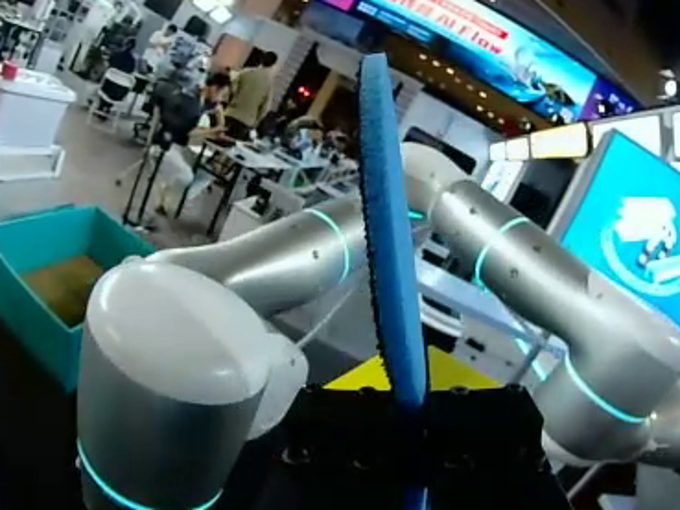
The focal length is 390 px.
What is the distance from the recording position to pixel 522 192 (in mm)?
6025

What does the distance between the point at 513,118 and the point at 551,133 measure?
1.032m

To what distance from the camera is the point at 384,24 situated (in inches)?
246.36

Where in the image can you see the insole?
(387, 210)

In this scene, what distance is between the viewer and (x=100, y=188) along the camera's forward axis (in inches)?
109.78

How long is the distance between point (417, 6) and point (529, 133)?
3.134 meters

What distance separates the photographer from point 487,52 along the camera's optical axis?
5.849m

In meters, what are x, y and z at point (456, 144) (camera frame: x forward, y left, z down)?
(6.542, -2.054, -1.969)

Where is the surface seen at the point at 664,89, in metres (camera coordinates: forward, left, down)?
(3.070, -3.744, -1.860)

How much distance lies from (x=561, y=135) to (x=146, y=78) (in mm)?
6131

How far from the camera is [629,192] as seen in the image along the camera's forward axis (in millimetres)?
1198

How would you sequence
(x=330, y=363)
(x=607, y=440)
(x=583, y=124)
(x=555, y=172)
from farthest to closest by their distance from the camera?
(x=555, y=172)
(x=583, y=124)
(x=330, y=363)
(x=607, y=440)

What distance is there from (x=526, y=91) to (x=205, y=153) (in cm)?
549.2

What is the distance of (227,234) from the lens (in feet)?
9.028

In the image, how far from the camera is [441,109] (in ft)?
21.139

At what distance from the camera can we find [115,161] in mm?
3408

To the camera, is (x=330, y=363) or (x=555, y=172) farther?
(x=555, y=172)

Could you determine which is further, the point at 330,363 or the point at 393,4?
the point at 393,4
